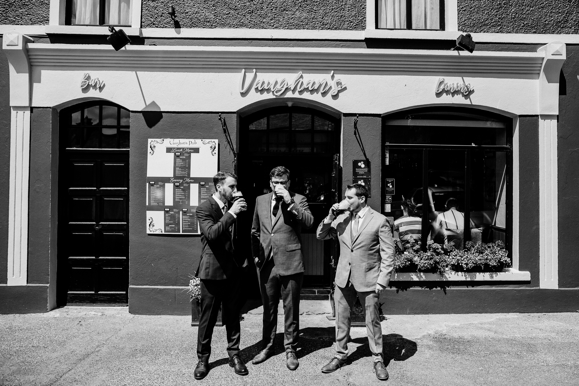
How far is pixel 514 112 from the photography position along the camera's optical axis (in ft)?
21.6

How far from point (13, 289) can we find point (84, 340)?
6.77 ft

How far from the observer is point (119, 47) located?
6180 mm

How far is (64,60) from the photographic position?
6.38 metres

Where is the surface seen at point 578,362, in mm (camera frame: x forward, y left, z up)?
(4707, -3542, -2081)

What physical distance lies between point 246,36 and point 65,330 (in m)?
5.38

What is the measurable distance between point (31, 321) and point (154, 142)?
11.1 ft

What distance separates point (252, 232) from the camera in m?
4.96

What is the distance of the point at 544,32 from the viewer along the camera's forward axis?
263 inches

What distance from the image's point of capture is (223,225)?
414 cm

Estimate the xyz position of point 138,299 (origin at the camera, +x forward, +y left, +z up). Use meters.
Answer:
(6.34, 2.50, -1.76)

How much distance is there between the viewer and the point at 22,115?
6.39m

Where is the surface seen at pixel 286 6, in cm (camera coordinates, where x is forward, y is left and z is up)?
(657, 5, 319)

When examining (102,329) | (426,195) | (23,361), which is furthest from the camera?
(426,195)

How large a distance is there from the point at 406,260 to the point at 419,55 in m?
3.45

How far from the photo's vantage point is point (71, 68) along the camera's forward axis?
21.1 feet

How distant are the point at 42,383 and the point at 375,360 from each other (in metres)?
3.65

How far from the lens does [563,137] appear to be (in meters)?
6.57

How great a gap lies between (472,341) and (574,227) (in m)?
3.04

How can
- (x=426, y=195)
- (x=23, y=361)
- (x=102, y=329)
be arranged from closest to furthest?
(x=23, y=361)
(x=102, y=329)
(x=426, y=195)

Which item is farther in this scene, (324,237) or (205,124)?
(205,124)

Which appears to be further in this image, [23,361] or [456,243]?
[456,243]

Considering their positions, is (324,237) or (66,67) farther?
(66,67)
